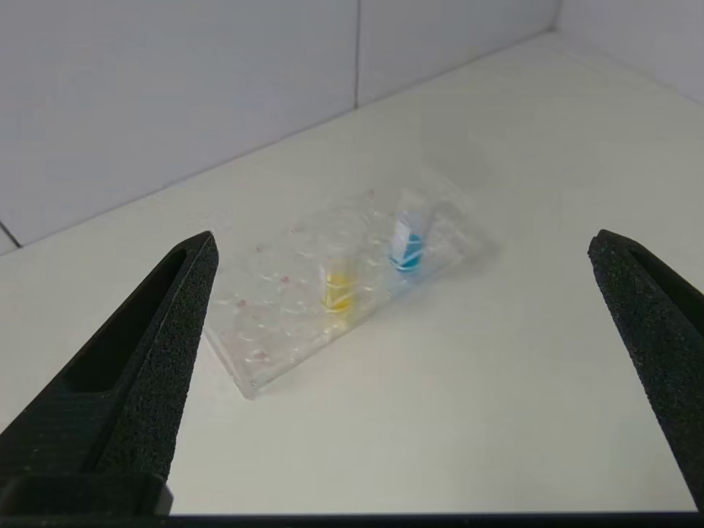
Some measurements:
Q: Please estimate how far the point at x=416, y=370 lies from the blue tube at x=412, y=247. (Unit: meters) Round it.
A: 0.10 meters.
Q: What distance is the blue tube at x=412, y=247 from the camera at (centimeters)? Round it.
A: 39 centimeters.
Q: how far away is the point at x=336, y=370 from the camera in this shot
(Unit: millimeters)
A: 394 millimeters.
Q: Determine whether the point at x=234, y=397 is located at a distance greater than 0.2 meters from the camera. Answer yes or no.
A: Yes.
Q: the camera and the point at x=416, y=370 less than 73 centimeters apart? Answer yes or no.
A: Yes.
